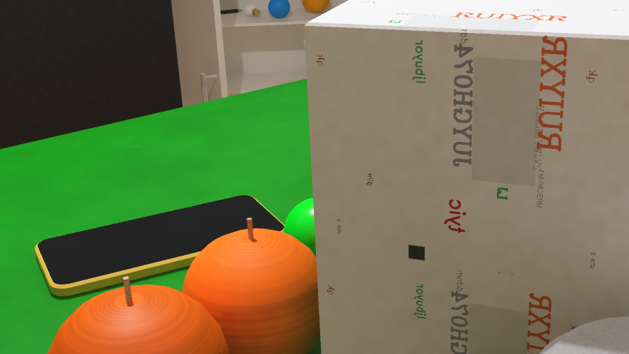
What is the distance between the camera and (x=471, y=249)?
0.239 metres

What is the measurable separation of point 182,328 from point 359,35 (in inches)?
6.65

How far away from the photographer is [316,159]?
248 millimetres

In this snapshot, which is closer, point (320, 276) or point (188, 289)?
point (320, 276)

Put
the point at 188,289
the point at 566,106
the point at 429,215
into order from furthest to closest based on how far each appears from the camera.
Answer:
the point at 188,289 → the point at 429,215 → the point at 566,106

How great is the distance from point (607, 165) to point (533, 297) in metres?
0.043

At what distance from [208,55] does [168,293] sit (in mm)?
1627

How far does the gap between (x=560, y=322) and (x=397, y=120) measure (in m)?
0.070

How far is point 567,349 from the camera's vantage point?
0.202 metres

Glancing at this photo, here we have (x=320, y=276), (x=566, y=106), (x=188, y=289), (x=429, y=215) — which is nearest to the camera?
(x=566, y=106)

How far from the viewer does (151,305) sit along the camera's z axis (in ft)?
1.169

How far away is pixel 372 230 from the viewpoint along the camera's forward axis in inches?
9.81

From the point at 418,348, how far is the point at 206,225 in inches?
13.12

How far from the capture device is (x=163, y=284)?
0.519m

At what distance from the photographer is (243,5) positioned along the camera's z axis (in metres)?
2.383

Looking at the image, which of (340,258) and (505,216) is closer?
(505,216)

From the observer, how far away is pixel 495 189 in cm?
23.0

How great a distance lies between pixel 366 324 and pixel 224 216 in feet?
1.093

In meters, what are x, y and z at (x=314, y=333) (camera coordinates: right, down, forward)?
(0.000, 0.073, 0.413)

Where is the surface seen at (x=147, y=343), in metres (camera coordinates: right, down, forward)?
(-0.065, 0.064, 0.341)

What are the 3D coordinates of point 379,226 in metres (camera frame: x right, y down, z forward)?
(0.018, 0.014, 0.248)

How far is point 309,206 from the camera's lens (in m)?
0.512
